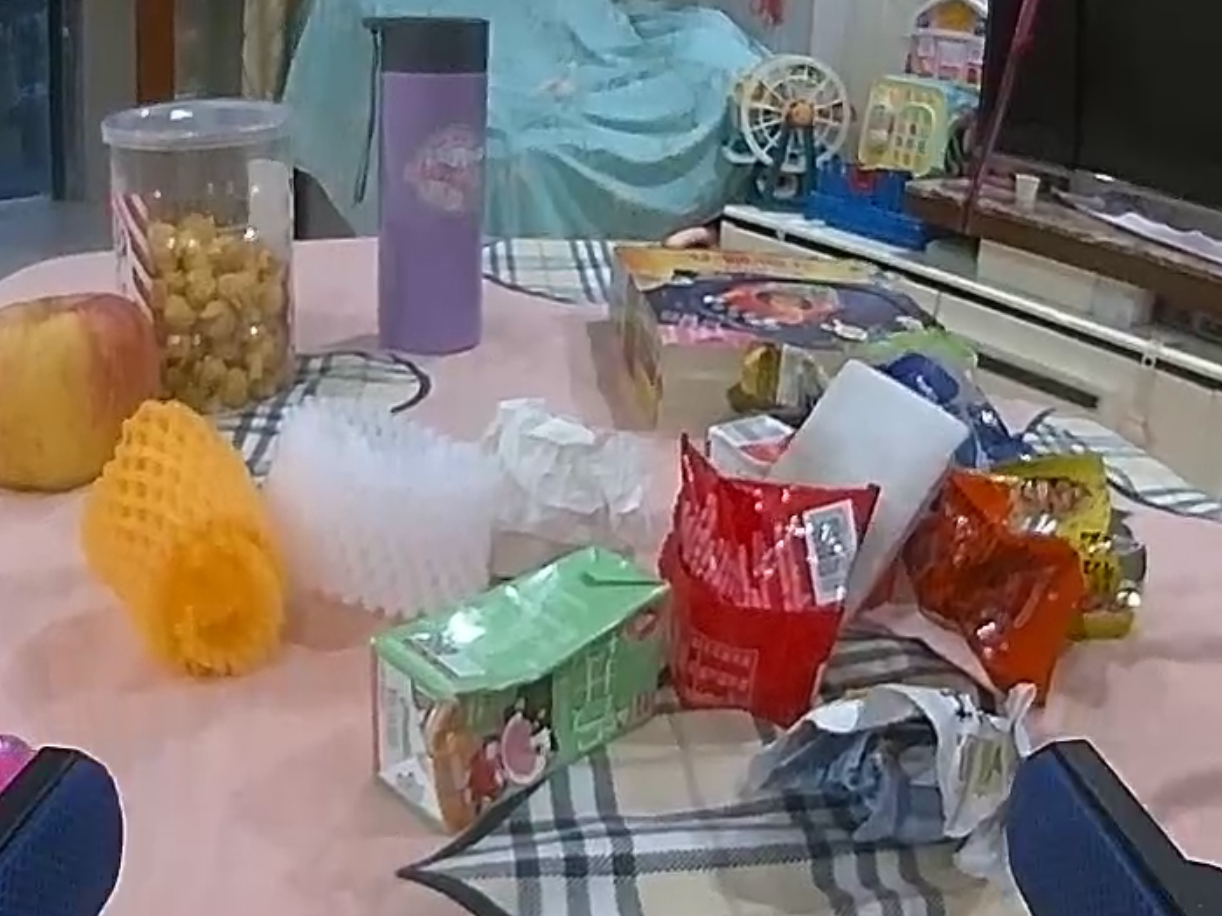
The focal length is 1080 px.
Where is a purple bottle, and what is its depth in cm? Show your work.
Pixel: (429, 186)
Edges: (378, 186), (485, 186)
Size in pixels = 485 − 378 = 107 px
Physical size ≈ 6.0 cm
Distance from the camera = focal length × physical size / size in pixels = 1080 × 6.0 / 107 = 60.6 cm
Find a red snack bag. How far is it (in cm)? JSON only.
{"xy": [764, 588], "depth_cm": 30.4}
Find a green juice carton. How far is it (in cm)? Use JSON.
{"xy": [513, 693], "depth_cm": 26.2}
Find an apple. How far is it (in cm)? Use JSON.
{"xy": [49, 385], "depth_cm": 39.0}
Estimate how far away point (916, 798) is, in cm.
25.4
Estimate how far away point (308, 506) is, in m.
0.33
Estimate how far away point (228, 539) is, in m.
0.30
